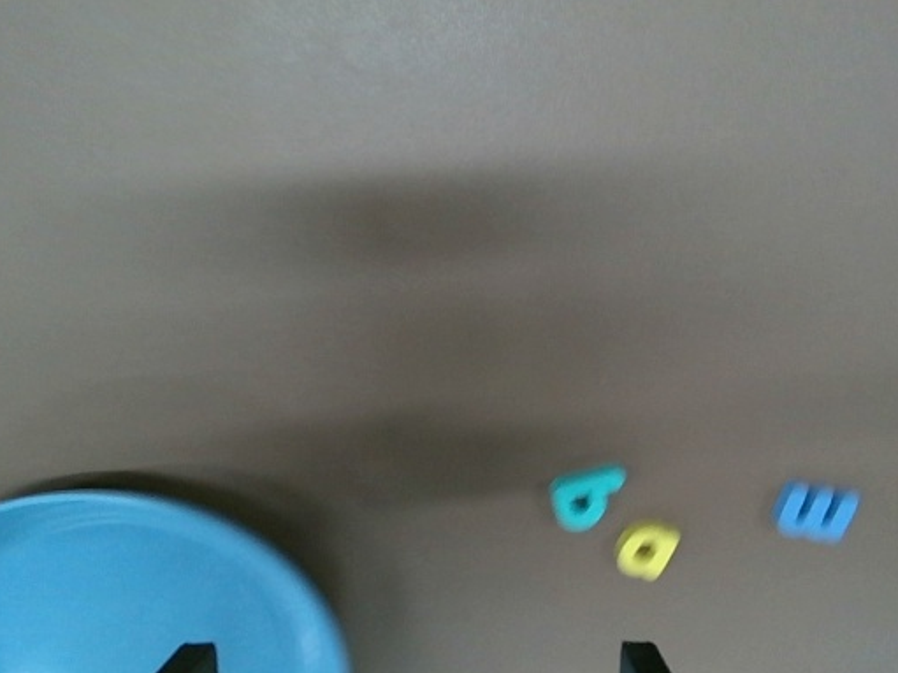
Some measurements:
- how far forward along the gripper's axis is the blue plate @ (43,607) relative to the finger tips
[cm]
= 13.5
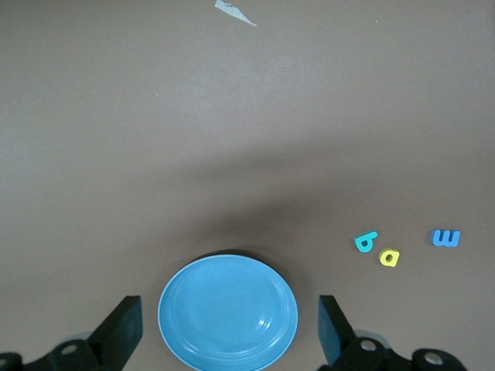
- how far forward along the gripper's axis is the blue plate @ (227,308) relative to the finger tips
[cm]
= 26.4
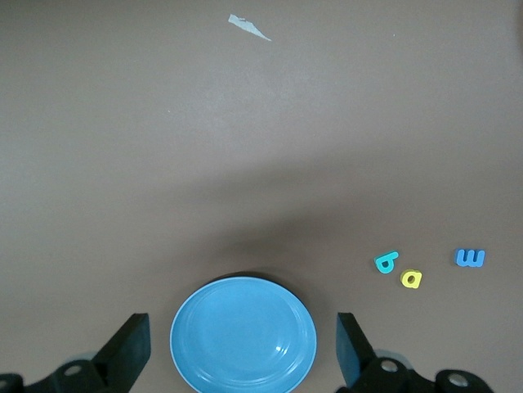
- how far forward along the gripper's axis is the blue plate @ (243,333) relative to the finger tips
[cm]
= 26.7
